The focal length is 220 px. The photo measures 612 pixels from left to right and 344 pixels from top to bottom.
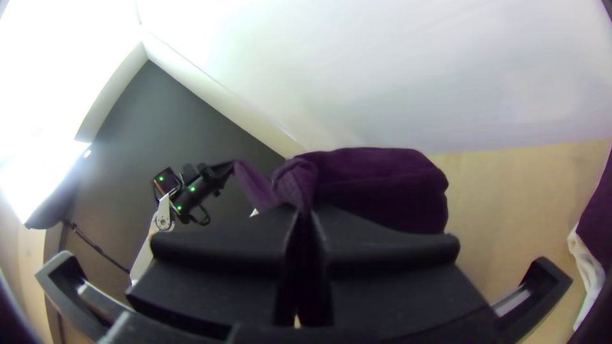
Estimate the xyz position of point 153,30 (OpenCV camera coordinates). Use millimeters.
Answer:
(-876, -664, 891)

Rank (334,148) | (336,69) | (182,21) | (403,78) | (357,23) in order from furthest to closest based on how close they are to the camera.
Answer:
(334,148)
(182,21)
(336,69)
(403,78)
(357,23)

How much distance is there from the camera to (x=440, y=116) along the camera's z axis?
50.8cm

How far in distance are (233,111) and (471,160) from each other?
141.3 cm

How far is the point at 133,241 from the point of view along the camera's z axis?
1279 mm

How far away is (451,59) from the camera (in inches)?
14.00

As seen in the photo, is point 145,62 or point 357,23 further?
point 145,62

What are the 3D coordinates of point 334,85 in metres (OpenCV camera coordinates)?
(0.086, -0.190, 0.657)

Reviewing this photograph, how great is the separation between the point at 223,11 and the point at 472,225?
33.30 inches

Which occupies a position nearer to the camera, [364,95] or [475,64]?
[475,64]

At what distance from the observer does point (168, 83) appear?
1493 mm

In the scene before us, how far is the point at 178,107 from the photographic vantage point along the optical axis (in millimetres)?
1540

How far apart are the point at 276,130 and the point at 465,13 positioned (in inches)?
45.96

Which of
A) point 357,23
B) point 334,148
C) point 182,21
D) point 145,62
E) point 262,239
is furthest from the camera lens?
point 145,62

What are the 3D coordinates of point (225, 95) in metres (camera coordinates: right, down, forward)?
(-0.488, -0.309, 1.242)

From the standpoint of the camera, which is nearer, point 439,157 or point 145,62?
point 439,157

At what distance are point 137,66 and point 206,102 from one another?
2.373ft

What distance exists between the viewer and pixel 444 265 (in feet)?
0.12

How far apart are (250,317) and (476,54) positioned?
48.7cm

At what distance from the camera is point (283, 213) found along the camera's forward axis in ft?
0.26

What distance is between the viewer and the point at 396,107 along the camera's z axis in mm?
589

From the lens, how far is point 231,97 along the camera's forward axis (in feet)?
4.00

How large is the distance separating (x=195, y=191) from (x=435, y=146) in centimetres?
71.7
